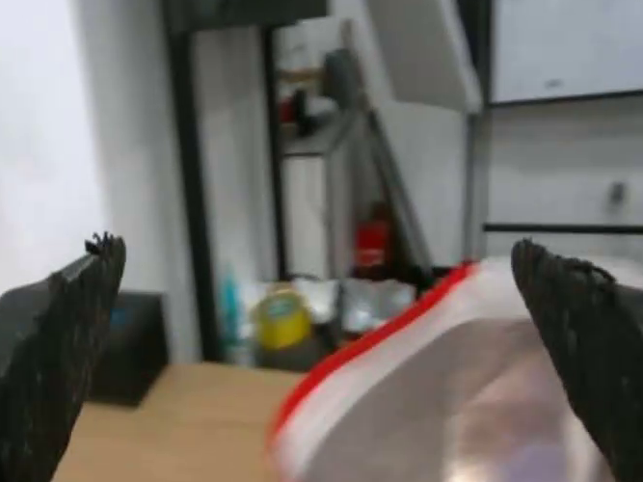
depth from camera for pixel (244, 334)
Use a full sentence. From the viewpoint of this photo, pixel (244, 334) is 109.2 cm away.
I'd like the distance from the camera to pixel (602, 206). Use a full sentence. The distance between the lens and pixel (602, 206) is 267.4 cm.
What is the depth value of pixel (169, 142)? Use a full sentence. The depth at pixel (169, 142) is 91.5 cm.
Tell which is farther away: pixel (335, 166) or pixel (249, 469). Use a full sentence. Comparing pixel (335, 166) with pixel (249, 469), the object at greater depth is pixel (335, 166).
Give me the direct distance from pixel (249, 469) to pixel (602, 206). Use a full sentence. A string stretched from pixel (249, 469) to pixel (602, 206) would measure 265.6 cm.
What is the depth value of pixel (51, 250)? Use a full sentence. The range from the camera to pixel (51, 250) is 80.0 cm.
